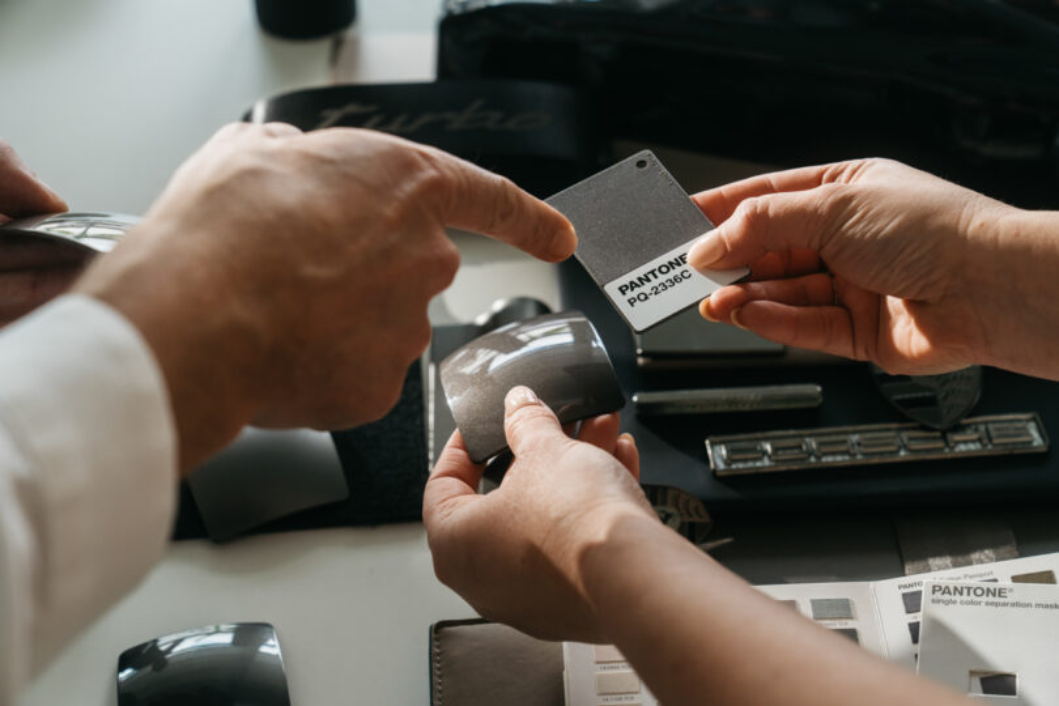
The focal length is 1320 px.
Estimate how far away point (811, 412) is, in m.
0.630
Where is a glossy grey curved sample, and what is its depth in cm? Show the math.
Position in the image: (534, 366)
Edge pixels: (446, 399), (605, 354)
Size in pixels = √((605 - 446)² + (399 - 354)²) = 165 px
Physical size ≈ 7.3 cm
Depth = focal length · physical size / size in pixels = 1320 · 7.3 / 165 = 58.4 cm
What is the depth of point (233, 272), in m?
0.441
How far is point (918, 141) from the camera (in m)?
0.716
